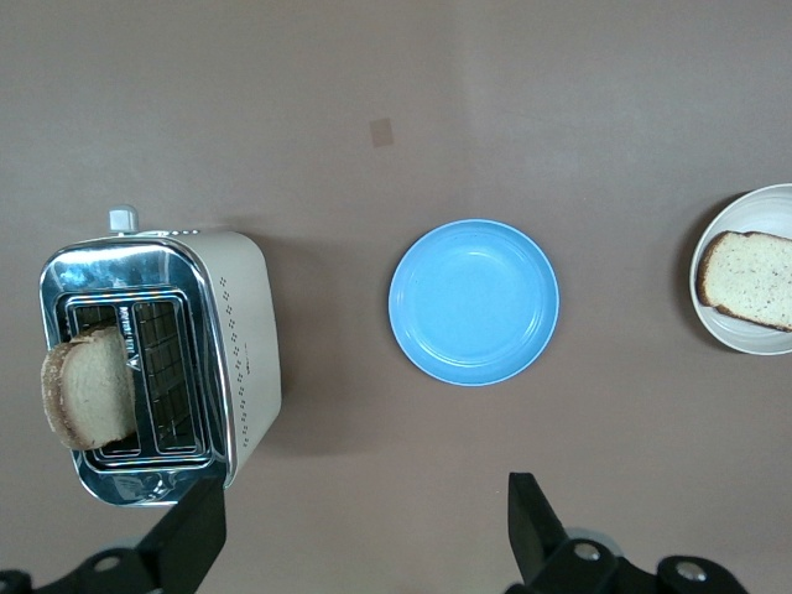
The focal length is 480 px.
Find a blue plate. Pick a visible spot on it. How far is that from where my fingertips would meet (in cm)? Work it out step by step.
Where the fingertips would meet: at (369, 483), depth ≈ 16.4 cm
Blue plate: at (473, 303), depth ≈ 57.7 cm
Ahead = object depth - fingertip depth = 57.7 - 16.4 = 41.3 cm
Right of the fingertips ≈ 9.8 cm
Down from the fingertips ≈ -6.0 cm
Straight-line distance = √(ahead² + right² + down²) = √(41.3² + 9.8² + (-6.0)²) = 42.9 cm
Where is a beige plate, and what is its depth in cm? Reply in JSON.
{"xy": [743, 343], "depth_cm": 57.1}
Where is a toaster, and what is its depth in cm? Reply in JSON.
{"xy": [241, 335], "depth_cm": 46.5}
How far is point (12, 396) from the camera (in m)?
0.618
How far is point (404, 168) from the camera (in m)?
0.560
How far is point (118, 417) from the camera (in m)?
0.426
